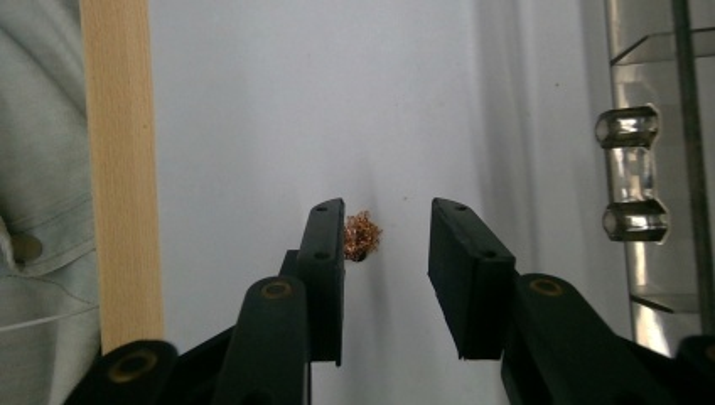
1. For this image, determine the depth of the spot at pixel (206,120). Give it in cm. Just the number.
14.9
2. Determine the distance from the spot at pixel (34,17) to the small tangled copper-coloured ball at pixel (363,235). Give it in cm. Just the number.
22.1
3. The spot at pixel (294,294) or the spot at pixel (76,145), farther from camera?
spot at pixel (76,145)
